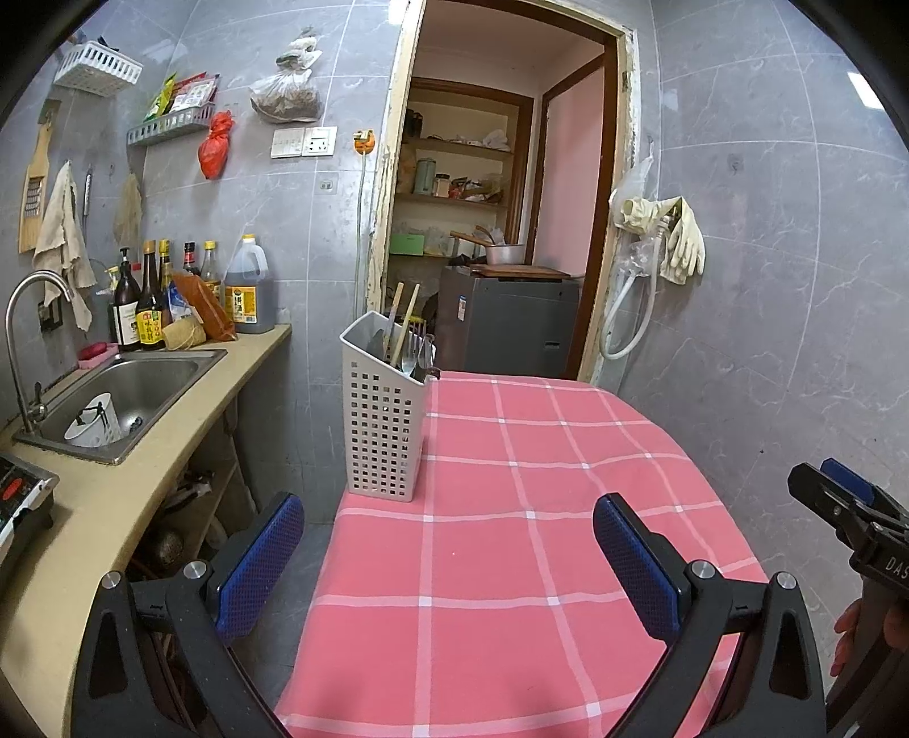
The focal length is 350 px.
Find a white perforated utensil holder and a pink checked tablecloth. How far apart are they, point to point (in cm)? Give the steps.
White perforated utensil holder: at (384, 409), depth ~ 30.6 cm
Pink checked tablecloth: at (512, 540), depth ~ 30.8 cm
Offset across the image ~ 17.0 cm
Depth offset = 30.8 - 30.6 = 0.2 cm
Total distance = sqrt(offset across the image**2 + depth offset**2) = sqrt(17.0**2 + 0.2**2) = 17.0 cm
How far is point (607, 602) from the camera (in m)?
0.238
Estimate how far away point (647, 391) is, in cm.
98.4
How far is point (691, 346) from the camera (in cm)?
79.5
